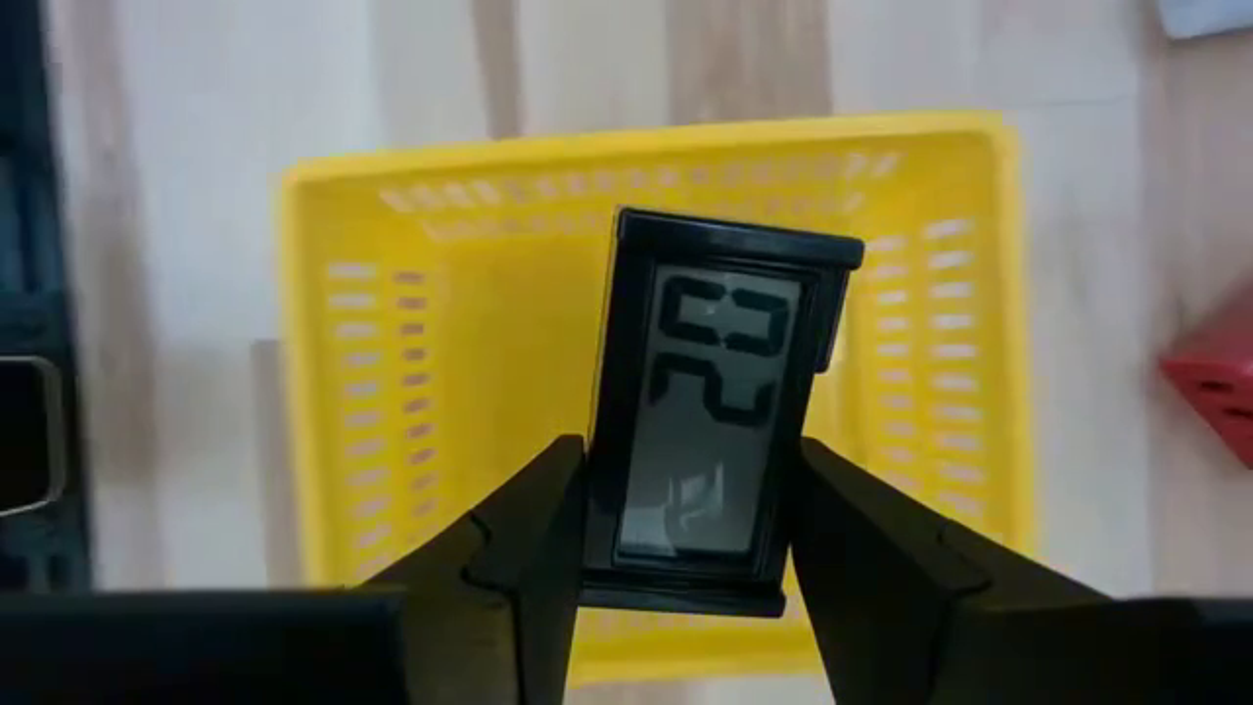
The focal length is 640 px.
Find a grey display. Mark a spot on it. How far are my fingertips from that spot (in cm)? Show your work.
Where the fingertips would meet: at (690, 465), depth ~ 10.9 cm
Grey display: at (725, 312), depth ~ 8.9 cm
Ahead = object depth - fingertip depth = 8.9 - 10.9 = -2.0 cm
Right of the fingertips ~ 0.3 cm
Down from the fingertips ~ -2.5 cm
Straight-line distance = sqrt(ahead**2 + right**2 + down**2) = sqrt((-2.0)**2 + 0.3**2 + (-2.5)**2) = 3.2 cm
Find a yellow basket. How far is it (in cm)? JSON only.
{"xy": [445, 241], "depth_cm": 17.3}
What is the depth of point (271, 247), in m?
0.188
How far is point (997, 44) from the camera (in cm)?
17.7
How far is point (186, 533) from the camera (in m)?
0.191
